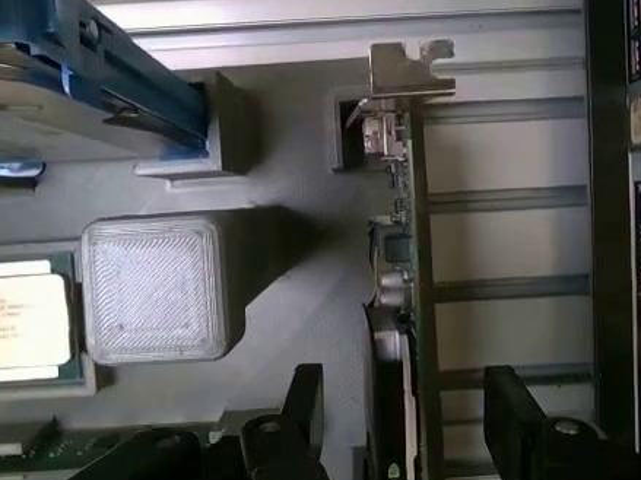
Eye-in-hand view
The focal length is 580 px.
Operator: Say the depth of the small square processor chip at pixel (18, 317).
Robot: 24.5 centimetres
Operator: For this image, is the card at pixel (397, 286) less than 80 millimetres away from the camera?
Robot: nope
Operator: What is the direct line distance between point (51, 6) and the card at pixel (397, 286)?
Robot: 11.7 centimetres
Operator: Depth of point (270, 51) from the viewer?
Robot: 25.3 centimetres
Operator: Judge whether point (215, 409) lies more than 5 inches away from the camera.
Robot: yep
